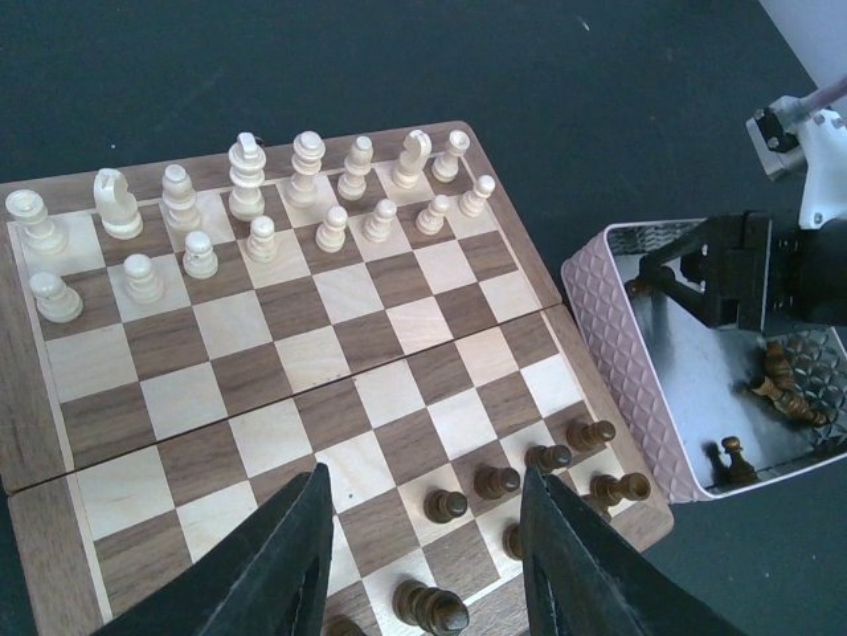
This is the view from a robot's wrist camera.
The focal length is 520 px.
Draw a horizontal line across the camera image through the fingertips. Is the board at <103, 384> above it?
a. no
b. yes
b. yes
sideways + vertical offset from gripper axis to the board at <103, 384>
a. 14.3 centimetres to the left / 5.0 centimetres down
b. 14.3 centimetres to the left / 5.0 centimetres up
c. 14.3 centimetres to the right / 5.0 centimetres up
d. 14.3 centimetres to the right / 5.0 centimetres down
a. 14.3 centimetres to the left / 5.0 centimetres down
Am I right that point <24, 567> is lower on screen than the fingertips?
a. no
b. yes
b. yes
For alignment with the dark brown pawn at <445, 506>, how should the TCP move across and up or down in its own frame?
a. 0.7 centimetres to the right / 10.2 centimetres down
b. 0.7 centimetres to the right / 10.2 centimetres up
a. 0.7 centimetres to the right / 10.2 centimetres down
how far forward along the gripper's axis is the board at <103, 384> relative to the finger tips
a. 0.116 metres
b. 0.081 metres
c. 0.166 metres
a. 0.116 metres
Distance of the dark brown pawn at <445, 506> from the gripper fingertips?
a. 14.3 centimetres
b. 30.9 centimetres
a. 14.3 centimetres
